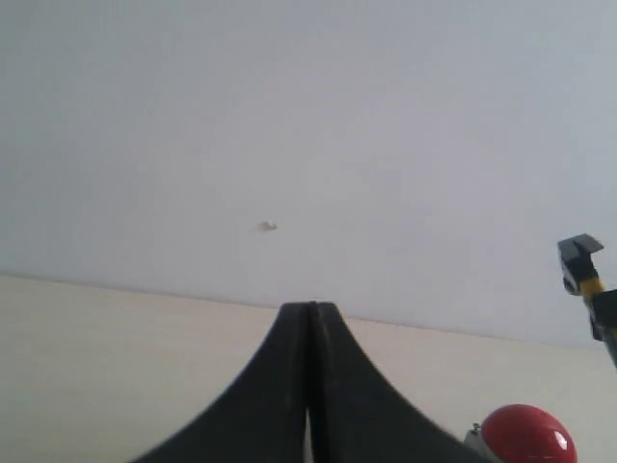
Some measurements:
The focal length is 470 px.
Q1. Which is further into the scene, point <307, 29> or point <487, 324>?
A1. point <487, 324>

Q2. Quick one: point <28, 427> nearer the lens than point <534, 403>? Reply YES or NO.
A2. YES.

Q3. Between point <375, 234> and point <28, 427>, what's the distance? I need it in centimeters. No need to be exact.
A3. 47

Q4. Need to know the nearer one: point <24, 381> or point <375, 234>.
A4. point <24, 381>

Q5. how far is point <534, 403> from point <487, 324> in real life
I need it in centimeters. No need to be exact.
A5. 17

Q6. What's the range from the camera to point <232, 397>? I need it in centimeters. No need to be exact.
A6. 7

Q7. How much distance lies between point <24, 381> and point <307, 29>, point to point? I need it in centimeters. No need to be exact.
A7. 47

